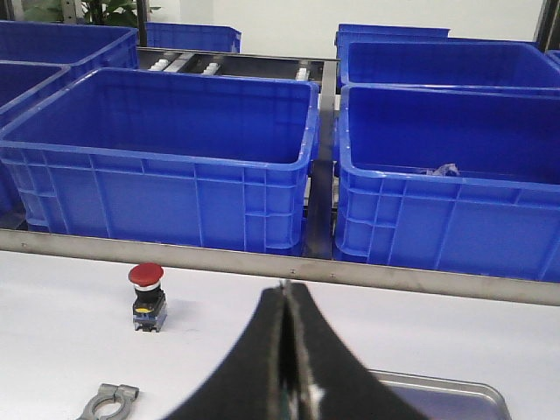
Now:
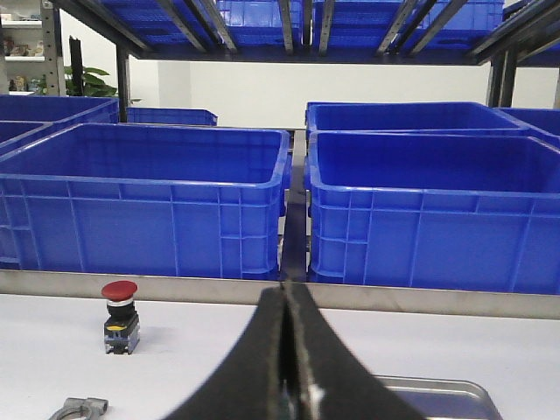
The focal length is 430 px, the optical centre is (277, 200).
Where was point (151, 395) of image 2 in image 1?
[179, 381]
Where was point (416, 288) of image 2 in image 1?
[441, 271]
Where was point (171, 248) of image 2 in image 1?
[195, 220]
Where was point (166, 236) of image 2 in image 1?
[190, 209]
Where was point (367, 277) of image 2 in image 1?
[393, 258]
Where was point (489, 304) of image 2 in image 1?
[516, 290]
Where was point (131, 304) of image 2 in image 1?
[158, 287]
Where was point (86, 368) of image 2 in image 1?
[117, 346]
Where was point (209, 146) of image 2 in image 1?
[233, 97]
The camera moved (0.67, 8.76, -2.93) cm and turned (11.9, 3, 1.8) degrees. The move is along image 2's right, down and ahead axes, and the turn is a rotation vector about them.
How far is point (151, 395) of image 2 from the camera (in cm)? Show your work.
Match in image 1: (179, 381)
Lens distortion: small
Without the rotation = (179, 381) rotated by (-11.9, -3, -1.8) degrees = (149, 506)
Shift in y = 506 - 395 = 111 px
Pixels from centre = 506 - 200 = 306 px
Depth = (focal length · move down - pixels from centre · move ahead) / shift = (430 · 8.76 - 306 · (-2.93)) / 111 = (3766.8 - (-896.58)) / 111 = 4663.38 / 111 = 42.0 cm
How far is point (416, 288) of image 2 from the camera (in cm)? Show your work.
Match in image 1: (441, 271)
Lens distortion: small
Without the rotation = (441, 271) rotated by (-11.9, -3, -1.8) degrees = (428, 360)
Shift in y = 360 - 288 = 72 px
Pixels from centre = 360 - 200 = 160 px
Depth = (focal length · move down - pixels from centre · move ahead) / shift = (430 · 8.76 - 160 · (-2.93)) / 72 = (3766.8 - (-468.8)) / 72 = 4235.6 / 72 = 58.8 cm
